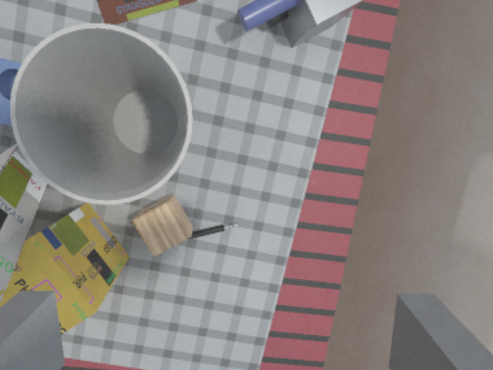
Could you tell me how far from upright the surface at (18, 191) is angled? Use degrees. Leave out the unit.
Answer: 0
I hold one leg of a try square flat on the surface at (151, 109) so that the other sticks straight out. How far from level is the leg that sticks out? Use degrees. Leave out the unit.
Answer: 90
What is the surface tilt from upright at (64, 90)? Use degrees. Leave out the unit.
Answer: 6
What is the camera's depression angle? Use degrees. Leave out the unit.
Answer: 79
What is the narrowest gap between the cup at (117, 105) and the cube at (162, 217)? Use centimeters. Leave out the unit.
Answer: 3.4
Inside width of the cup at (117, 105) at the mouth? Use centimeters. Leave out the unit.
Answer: 9.2
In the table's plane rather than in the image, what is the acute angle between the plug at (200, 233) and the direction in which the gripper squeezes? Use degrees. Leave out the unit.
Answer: 13
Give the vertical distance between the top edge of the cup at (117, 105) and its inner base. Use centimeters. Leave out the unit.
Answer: 14.0
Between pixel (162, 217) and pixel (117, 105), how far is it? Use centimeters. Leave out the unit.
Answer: 11.2
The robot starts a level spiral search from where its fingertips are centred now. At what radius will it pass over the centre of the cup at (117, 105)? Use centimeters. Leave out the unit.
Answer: 8.6
